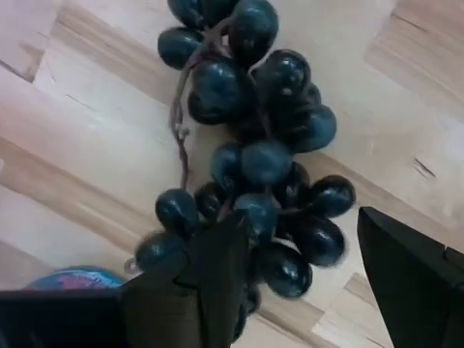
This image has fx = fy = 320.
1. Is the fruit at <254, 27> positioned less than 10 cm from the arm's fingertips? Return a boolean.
True
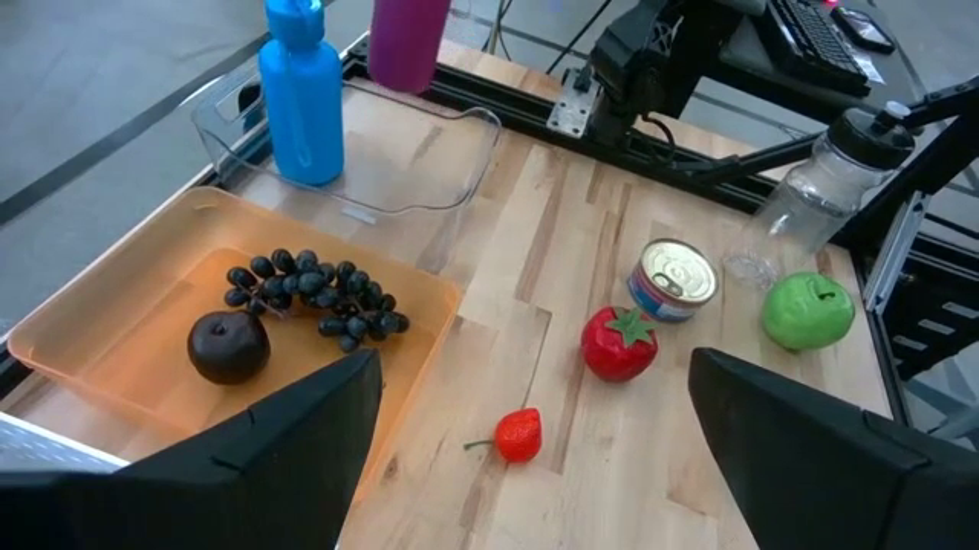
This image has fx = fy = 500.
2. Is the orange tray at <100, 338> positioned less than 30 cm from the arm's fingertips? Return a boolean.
False
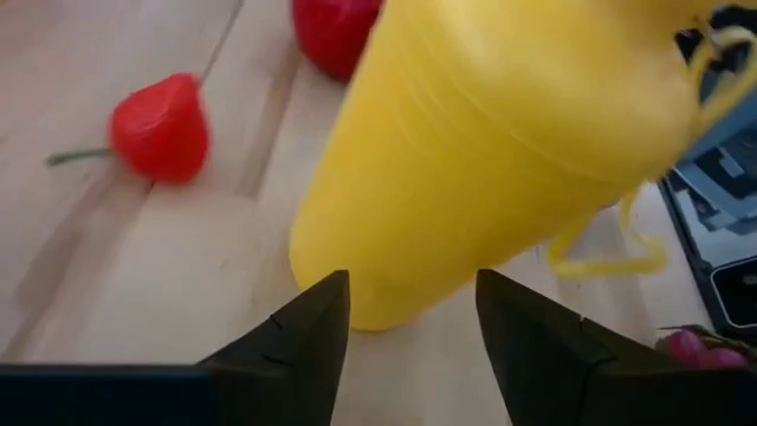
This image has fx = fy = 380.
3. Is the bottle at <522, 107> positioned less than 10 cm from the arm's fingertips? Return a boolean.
True
